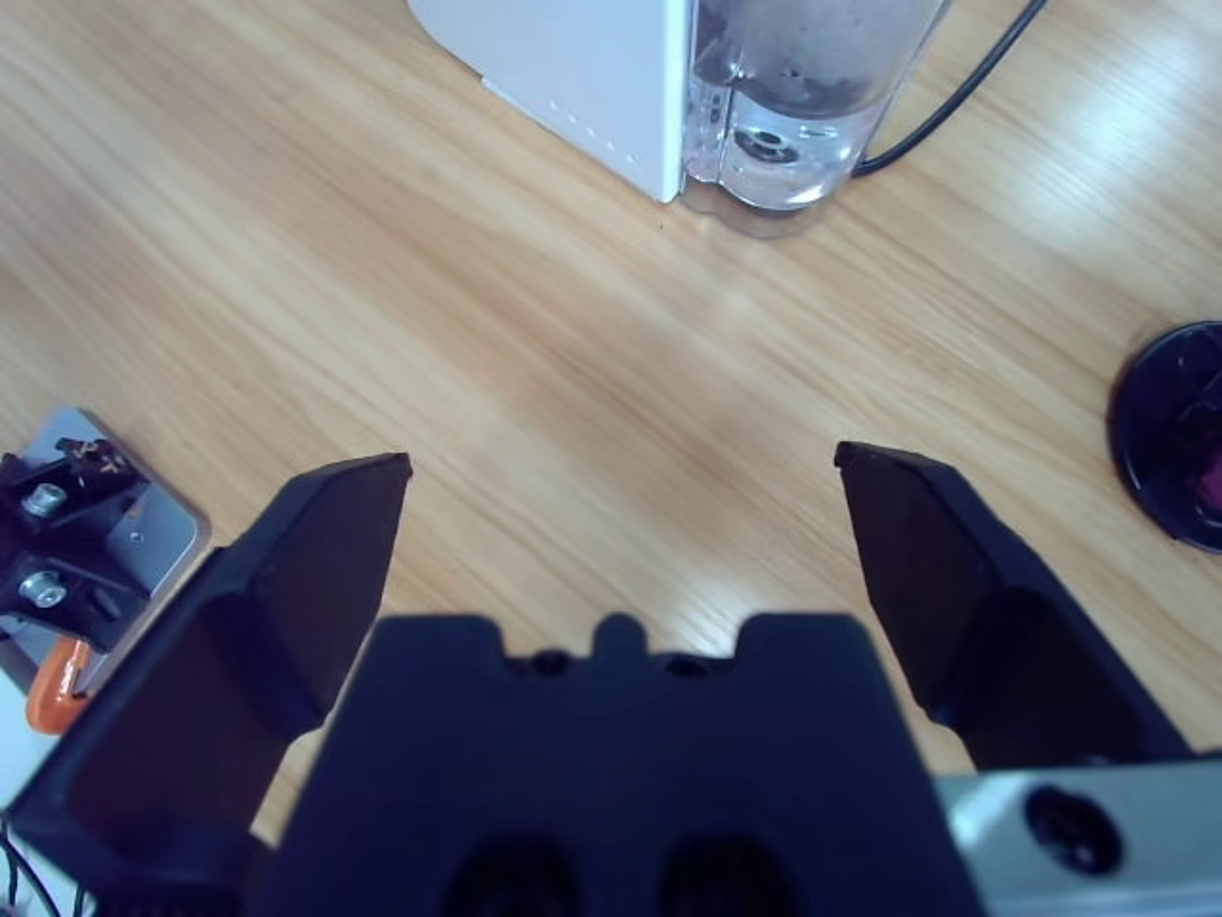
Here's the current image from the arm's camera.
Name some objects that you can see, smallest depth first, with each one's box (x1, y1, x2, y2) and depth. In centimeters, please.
white coffee machine: [409, 0, 949, 212]; 20.3 cm
black round container: [1109, 321, 1222, 552]; 25.7 cm

